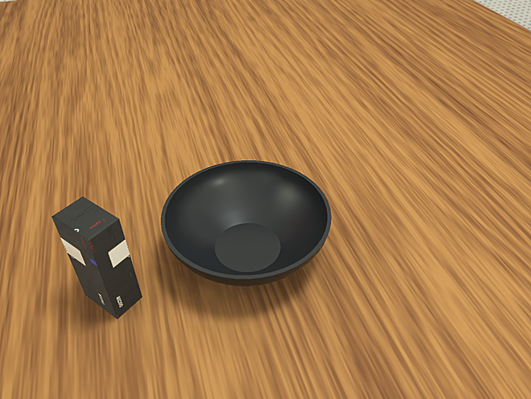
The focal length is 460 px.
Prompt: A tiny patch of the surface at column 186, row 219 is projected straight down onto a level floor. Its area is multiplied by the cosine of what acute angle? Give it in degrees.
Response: 47 deg.

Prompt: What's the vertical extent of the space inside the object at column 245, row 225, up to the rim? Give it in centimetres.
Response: 3.5 cm.

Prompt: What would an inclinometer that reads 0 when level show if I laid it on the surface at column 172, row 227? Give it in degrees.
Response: 61 deg.

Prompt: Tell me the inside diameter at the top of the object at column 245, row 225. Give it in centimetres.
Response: 10.9 cm.

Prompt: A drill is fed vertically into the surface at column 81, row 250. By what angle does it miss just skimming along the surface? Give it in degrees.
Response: 0 deg.

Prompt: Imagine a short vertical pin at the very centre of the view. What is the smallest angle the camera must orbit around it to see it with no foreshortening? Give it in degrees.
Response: 42 deg.

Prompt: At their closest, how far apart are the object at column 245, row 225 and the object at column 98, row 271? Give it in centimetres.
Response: 2.4 cm.

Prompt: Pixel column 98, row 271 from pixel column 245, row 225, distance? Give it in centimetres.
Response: 12.2 cm.

